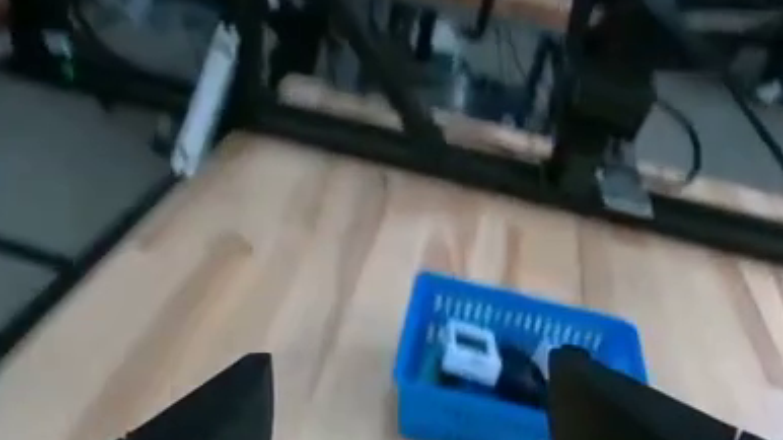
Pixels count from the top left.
To bring the fingertips to the blue tray at (461, 420), the gripper must move 1.8 inches right, 6.3 inches down and 9.3 inches forward.
